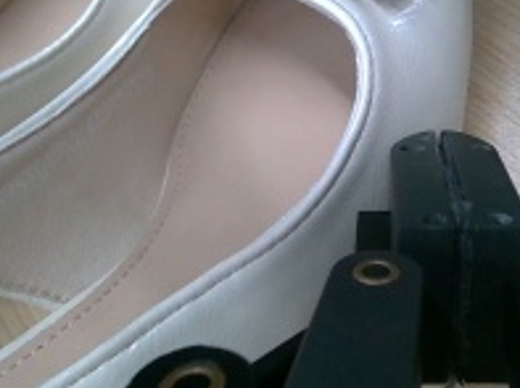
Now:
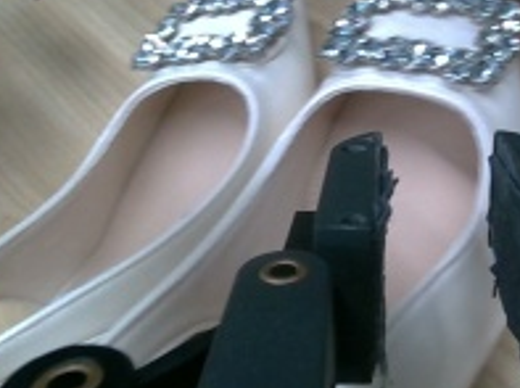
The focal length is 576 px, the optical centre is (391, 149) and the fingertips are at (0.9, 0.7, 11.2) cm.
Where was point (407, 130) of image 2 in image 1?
[280, 38]
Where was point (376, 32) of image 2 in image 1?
out of view
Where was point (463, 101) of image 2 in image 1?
[349, 9]
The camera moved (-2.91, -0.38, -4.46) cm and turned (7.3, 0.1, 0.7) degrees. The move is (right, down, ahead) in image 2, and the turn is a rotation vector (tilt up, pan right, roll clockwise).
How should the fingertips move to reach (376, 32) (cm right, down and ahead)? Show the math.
In image 1: out of view, so can't triangulate
Depth by eye: about 17.5 cm
Right of the camera = (x - centre x) * depth / focal length = (376 - 391) * 17.5 / 576 = -0.5 cm
Down from the camera = (y - centre y) * depth / focal length = (32 - 149) * 17.5 / 576 = -3.6 cm
Offset = (right, down, depth) - fingertips = (-0.5, -3.6, 17.5) - (0.9, 0.7, 11.2) = (-1.4, -4.3, 6.3) cm
Between the fingers? no
